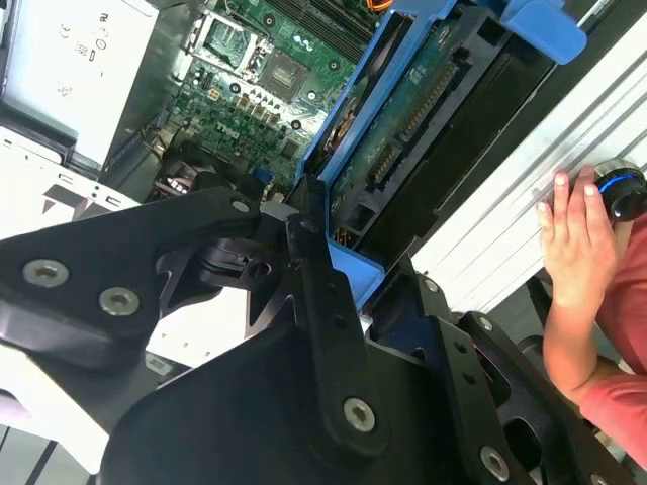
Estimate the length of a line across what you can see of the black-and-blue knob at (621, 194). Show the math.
True span ~ 7.6 cm
Edges: (621, 159), (621, 221)
Span in pixels = 221 - 159 = 62 px
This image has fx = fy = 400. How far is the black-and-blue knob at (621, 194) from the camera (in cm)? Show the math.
Depth = focal length * true span / span in pixels = 400 * 7.6 / 62 = 49.0 cm
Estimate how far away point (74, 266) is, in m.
0.071
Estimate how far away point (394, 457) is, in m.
0.069
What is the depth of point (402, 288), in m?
0.133
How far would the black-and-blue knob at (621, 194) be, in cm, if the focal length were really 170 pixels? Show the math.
Depth = focal length * true span / span in pixels = 170 * 7.6 / 62 = 20.8 cm
